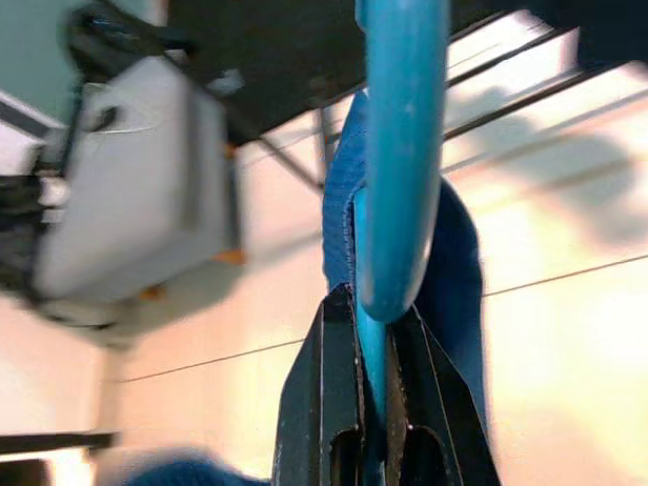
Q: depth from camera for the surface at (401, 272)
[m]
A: The camera is 0.064m from the surface at (401, 272).
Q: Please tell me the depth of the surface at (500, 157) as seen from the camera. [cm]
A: About 87.0cm from the camera.
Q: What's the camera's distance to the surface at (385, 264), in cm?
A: I'd estimate 6.4cm.
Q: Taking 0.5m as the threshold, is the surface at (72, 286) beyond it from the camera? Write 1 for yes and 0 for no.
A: 1
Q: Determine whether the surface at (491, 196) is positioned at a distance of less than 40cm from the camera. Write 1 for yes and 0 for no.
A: 0
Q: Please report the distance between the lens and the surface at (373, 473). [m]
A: It's 0.077m away.
